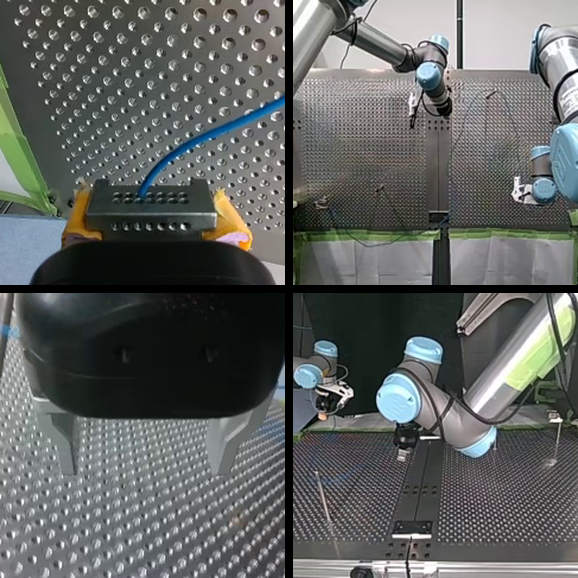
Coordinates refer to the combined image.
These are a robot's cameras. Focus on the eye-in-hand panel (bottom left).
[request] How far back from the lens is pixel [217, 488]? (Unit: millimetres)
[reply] Maybe 476 mm.
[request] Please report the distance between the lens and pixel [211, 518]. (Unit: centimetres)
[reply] Roughly 42.0 cm from the viewpoint.
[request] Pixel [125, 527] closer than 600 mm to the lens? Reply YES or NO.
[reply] YES
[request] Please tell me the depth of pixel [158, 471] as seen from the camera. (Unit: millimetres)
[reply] Roughly 465 mm from the viewpoint.
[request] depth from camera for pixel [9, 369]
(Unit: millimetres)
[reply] Somewhere near 554 mm.
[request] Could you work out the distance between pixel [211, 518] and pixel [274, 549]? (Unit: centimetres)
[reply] That's roughly 7.2 cm.
